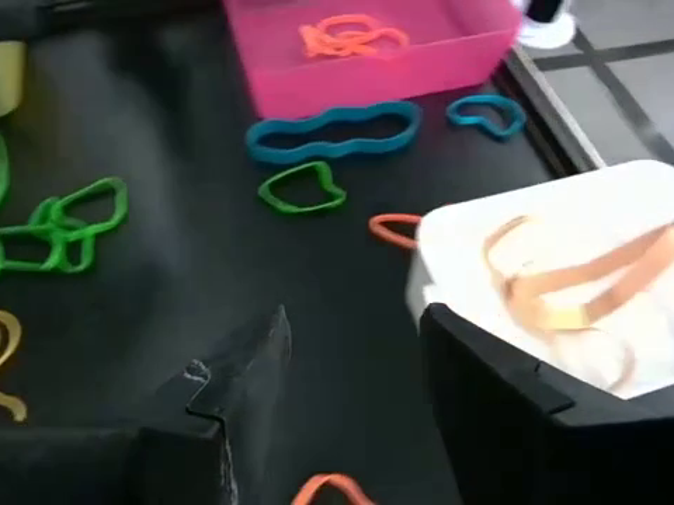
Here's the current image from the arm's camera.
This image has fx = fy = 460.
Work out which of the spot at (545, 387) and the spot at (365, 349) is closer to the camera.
The spot at (545, 387)
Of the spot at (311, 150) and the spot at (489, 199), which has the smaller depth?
The spot at (489, 199)
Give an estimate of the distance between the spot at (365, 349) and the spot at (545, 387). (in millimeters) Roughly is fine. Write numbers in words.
Two hundred sixty-seven millimetres
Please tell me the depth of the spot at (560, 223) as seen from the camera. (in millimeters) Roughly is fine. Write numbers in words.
Three hundred thirty-two millimetres
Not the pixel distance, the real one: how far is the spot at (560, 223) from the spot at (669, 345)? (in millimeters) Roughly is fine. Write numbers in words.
One hundred six millimetres
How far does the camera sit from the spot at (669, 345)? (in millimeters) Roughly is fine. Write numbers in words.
Three hundred thirteen millimetres
